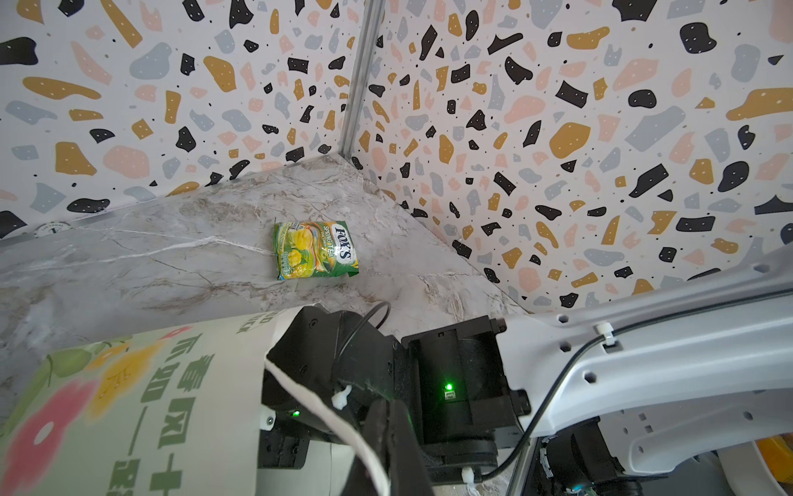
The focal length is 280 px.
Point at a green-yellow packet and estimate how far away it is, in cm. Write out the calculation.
Pixel: (315, 250)
Endpoints: (275, 251), (354, 247)
Size in pixels = sqrt((354 - 275)^2 + (251 - 247)^2) = 79 px
Real size ≈ 13.9 cm
Distance = focal length * real size / size in pixels = 280 * 13.9 / 79 = 49.3 cm
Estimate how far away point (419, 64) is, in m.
0.63
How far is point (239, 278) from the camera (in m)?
0.45
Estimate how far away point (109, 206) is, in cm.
46.6
